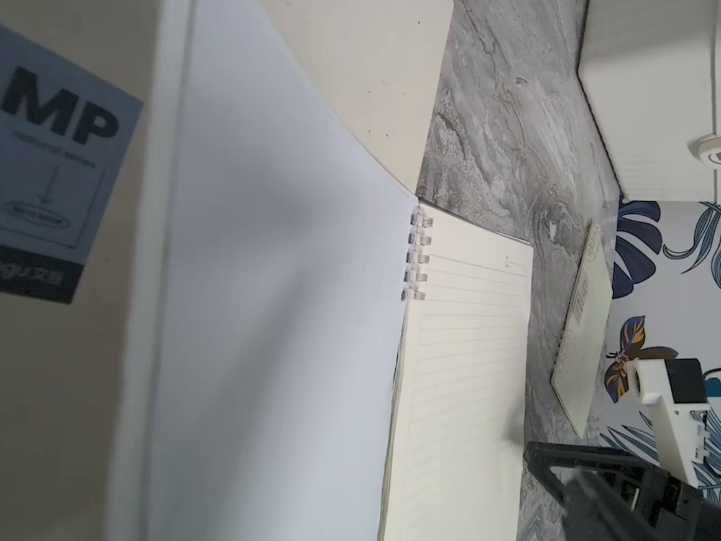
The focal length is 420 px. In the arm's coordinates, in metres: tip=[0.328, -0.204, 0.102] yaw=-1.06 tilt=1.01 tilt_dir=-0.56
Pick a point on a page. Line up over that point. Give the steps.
Page: pixel (449, 537)
Where the gripper would land: (213, 408)
Error right in the picture ≈ 0.160 m
Error up in the picture ≈ -0.134 m
Picture right, in the arm's axes = (cos(yaw), sin(yaw)) = (cos(-1.06), sin(-1.06)) = (0.489, -0.872)
Picture up, in the arm's axes = (-sin(yaw), cos(yaw)) = (0.872, 0.489)
Move = error right × picture right + error up × picture up = 0.160 × (0.489, -0.872) + (-0.134) × (0.872, 0.489) = (-0.039, -0.205) m
Goal = tip + move = (0.328, -0.204) + (-0.039, -0.205) = (0.289, -0.409) m
Length of the move = √((-0.039)² + (-0.205)²) = 0.209 m
Already lined up (within 0.02 m)? 0.209 ≥ 0.02, so no
